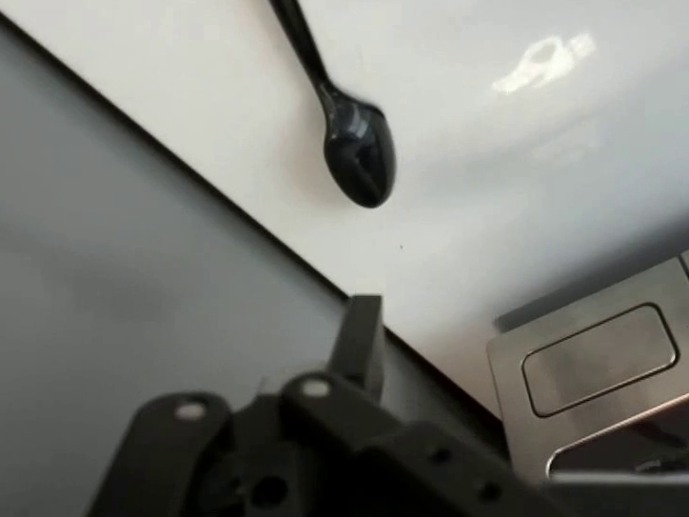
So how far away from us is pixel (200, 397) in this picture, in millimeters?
~115 millimeters

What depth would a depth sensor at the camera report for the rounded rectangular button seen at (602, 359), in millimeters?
~288 millimeters

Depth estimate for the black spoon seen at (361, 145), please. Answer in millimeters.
~253 millimeters

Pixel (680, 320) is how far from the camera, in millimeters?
~275 millimeters

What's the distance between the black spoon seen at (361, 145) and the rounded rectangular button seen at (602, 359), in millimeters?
~138 millimeters

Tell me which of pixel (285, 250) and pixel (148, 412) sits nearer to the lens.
pixel (148, 412)

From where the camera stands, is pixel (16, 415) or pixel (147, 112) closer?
pixel (147, 112)

